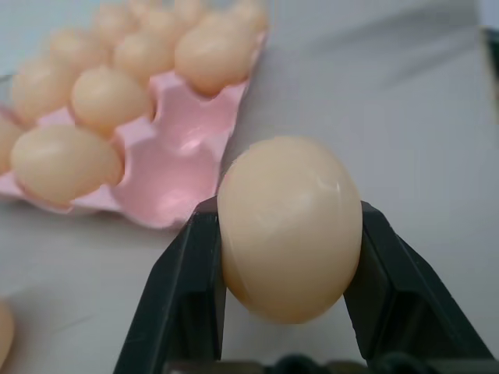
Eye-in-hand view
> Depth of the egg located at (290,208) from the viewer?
0.069 metres.
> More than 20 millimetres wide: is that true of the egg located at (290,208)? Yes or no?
Yes.
